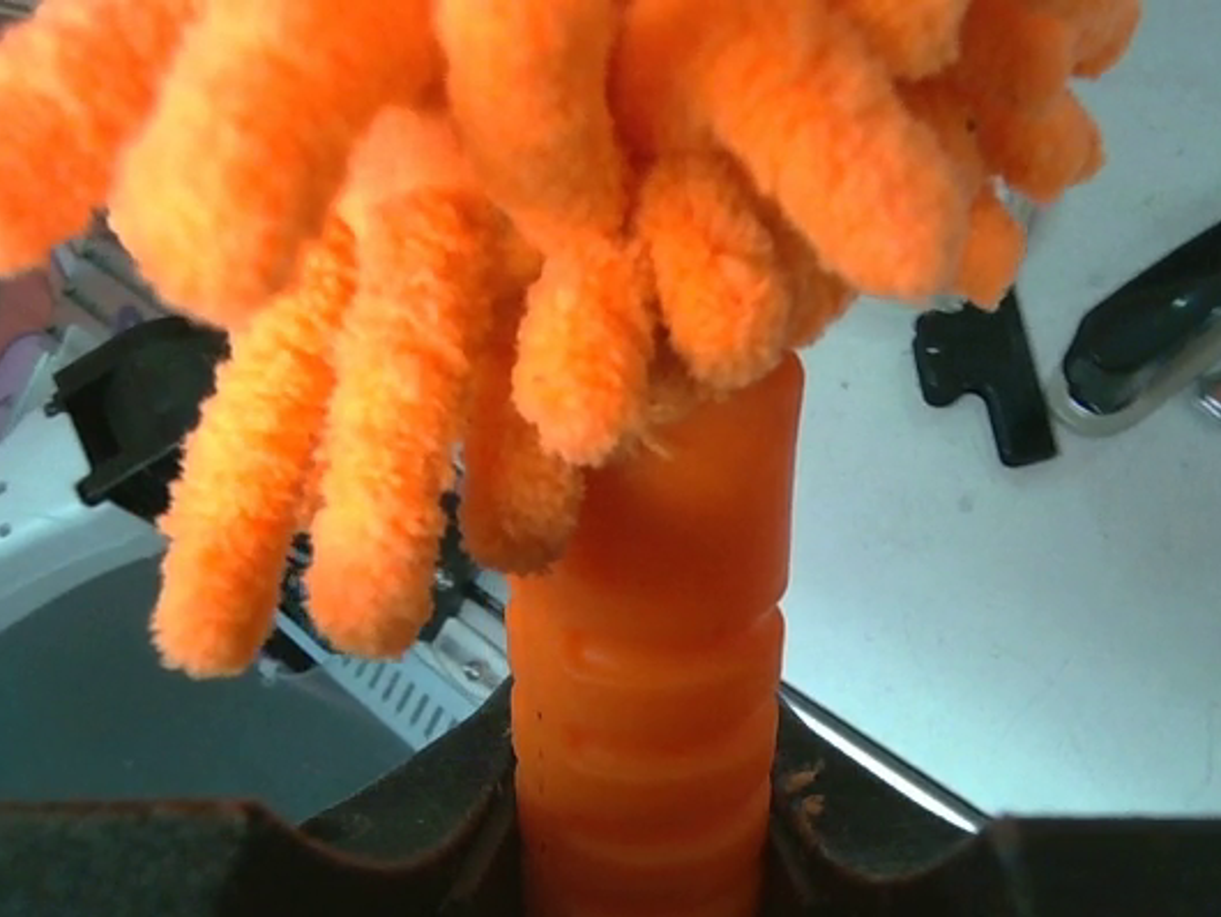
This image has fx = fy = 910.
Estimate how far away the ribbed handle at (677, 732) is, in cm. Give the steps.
Real size ~ 2.3 cm
Opposite edges: (515, 720), (772, 740)
Apparent size = sqrt((772 - 515)**2 + (740 - 720)**2) = 258 px
Depth = focal length * real size / apparent size = 910 * 2.3 / 258 = 8.1 cm
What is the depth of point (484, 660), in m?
0.450
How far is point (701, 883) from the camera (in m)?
0.082
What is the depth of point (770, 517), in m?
0.076
